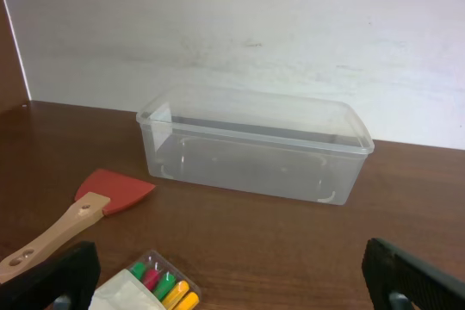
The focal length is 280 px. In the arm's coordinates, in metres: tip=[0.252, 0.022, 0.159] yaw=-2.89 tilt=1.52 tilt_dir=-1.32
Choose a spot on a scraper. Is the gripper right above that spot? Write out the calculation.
Scraper: pixel (110, 190)
Where the gripper would land: below the picture
Gap right in the picture ≈ -0.152 m
Gap up in the picture ≈ 0.236 m
Picture right, in the arm's axes = (cos(yaw), sin(yaw)) = (cos(-2.89), sin(-2.89)) = (-0.969, -0.249)
Picture up, in the arm's axes = (-sin(yaw), cos(yaw)) = (0.249, -0.969)
Move = gap right × picture right + gap up × picture up = -0.152 × (-0.969, -0.249) + 0.236 × (0.249, -0.969) = (0.206, -0.191) m
Goal = tip + move = (0.252, 0.022) + (0.206, -0.191) = (0.458, -0.169) m
Distance to move = √(0.206² + (-0.191)²) = 0.281 m
Lined up (within 0.02 m)? 0.281 ≥ 0.02, so no
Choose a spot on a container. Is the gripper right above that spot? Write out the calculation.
Container: pixel (281, 145)
Where the gripper would land: below the picture
Gap right in the picture ≈ 0.066 m
Gap up in the picture ≈ 0.245 m
Picture right, in the arm's axes = (cos(yaw), sin(yaw)) = (cos(-2.89), sin(-2.89)) = (-0.969, -0.249)
Picture up, in the arm's axes = (-sin(yaw), cos(yaw)) = (0.249, -0.969)
Move = gap right × picture right + gap up × picture up = 0.066 × (-0.969, -0.249) + 0.245 × (0.249, -0.969) = (-0.003, -0.254) m
Goal = tip + move = (0.252, 0.022) + (-0.003, -0.254) = (0.249, -0.232) m
Distance to move = √((-0.003)² + (-0.254)²) = 0.254 m
Lined up (within 0.02 m)? 0.254 ≥ 0.02, so no
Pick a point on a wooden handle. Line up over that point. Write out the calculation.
Wooden handle: pixel (82, 215)
Where the gripper would land: below the picture
Gap right in the picture ≈ -0.165 m
Gap up in the picture ≈ 0.183 m
Picture right, in the arm's axes = (cos(yaw), sin(yaw)) = (cos(-2.89), sin(-2.89)) = (-0.969, -0.249)
Picture up, in the arm's axes = (-sin(yaw), cos(yaw)) = (0.249, -0.969)
Move = gap right × picture right + gap up × picture up = -0.165 × (-0.969, -0.249) + 0.183 × (0.249, -0.969) = (0.205, -0.136) m
Goal = tip + move = (0.252, 0.022) + (0.205, -0.136) = (0.457, -0.114) m
Distance to move = √(0.205² + (-0.136)²) = 0.246 m
Lined up before moving (within 0.02 m)? 0.246 ≥ 0.02, so no
